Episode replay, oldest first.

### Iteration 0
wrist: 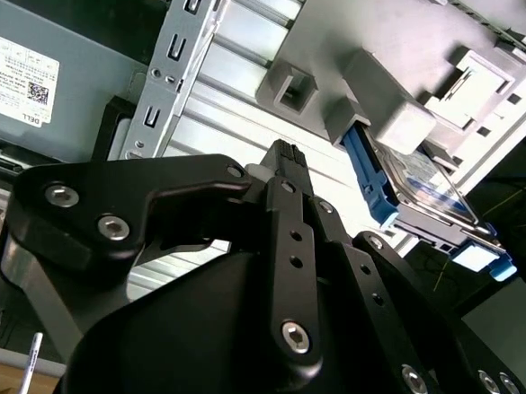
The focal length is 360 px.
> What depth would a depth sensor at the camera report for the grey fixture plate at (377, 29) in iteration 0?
About 30.8 centimeters from the camera.

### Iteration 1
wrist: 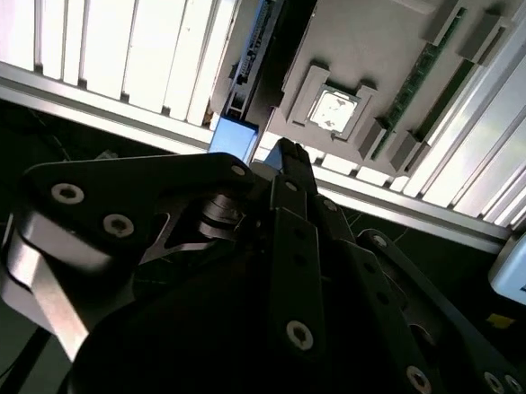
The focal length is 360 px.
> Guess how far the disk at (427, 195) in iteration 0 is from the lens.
26.1 centimeters.

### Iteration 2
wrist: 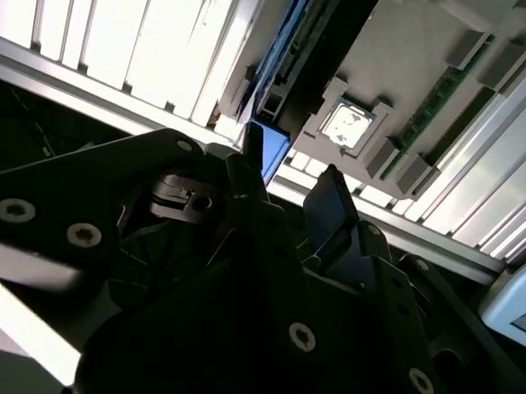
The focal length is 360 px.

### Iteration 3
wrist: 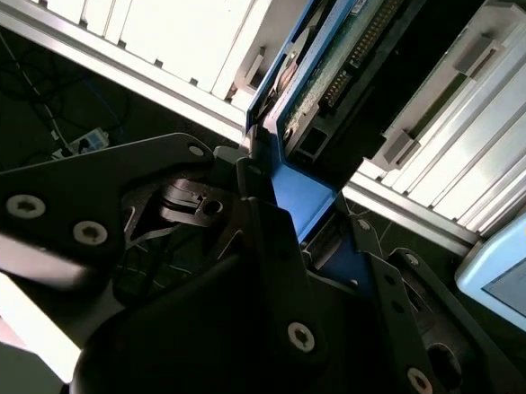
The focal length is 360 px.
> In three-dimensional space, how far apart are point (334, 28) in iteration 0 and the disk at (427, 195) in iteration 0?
16.4 centimeters or so.
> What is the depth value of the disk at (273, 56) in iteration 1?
16.2 centimeters or so.
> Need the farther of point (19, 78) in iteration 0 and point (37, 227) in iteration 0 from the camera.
Point (19, 78) in iteration 0, I'd say.
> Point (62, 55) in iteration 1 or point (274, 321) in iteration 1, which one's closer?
It's point (274, 321) in iteration 1.
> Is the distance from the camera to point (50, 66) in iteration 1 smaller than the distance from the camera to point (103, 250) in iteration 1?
No.
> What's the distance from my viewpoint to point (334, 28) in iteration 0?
Close to 30.8 centimeters.
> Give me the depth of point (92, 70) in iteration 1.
About 31.7 centimeters.
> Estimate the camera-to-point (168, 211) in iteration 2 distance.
Point (168, 211) in iteration 2 sits about 10.5 centimeters away.
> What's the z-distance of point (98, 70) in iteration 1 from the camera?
I'd estimate 31.7 centimeters.
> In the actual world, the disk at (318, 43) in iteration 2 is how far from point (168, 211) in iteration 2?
Roughly 9.2 centimeters.
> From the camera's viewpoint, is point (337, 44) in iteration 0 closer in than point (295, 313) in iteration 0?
No.
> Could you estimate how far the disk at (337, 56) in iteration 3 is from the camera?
The depth is 12.5 centimeters.
